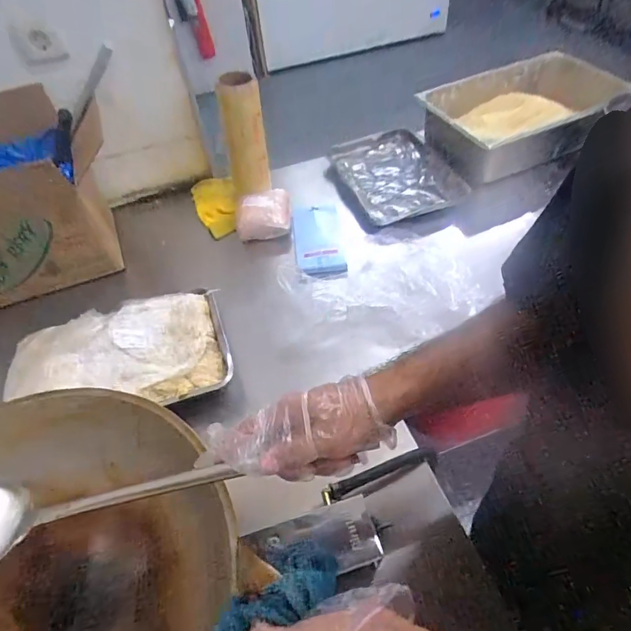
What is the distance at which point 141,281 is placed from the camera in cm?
104.5

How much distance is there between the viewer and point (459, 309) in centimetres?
83.9

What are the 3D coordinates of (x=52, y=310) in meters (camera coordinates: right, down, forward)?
(-0.607, -0.013, 1.026)

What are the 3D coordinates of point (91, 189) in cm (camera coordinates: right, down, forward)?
(-56.3, -31.7, 112.2)

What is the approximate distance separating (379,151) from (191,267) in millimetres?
614

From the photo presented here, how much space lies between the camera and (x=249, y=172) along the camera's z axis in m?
1.132

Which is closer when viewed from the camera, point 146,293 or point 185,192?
point 146,293

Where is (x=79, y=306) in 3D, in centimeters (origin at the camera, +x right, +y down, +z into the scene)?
(-55.8, -2.2, 105.1)

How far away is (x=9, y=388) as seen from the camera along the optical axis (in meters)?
0.740

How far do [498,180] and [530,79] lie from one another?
0.417m

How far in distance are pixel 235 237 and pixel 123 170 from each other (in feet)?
1.072

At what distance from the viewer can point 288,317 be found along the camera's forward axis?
3.207 feet

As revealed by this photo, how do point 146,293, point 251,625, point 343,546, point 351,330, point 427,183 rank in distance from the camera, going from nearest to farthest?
point 251,625
point 343,546
point 351,330
point 146,293
point 427,183

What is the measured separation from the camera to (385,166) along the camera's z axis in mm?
1238

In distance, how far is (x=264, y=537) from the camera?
1.942ft

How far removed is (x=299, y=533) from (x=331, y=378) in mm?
301

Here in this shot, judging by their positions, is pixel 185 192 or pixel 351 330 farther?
pixel 185 192

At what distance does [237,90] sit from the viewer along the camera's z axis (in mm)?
919

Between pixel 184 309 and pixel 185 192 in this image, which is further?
pixel 185 192

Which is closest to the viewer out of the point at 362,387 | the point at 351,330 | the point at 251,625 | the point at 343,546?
the point at 251,625

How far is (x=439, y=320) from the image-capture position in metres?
0.847

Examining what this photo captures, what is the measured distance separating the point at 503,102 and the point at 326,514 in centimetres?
121.7

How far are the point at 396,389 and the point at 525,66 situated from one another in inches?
50.13
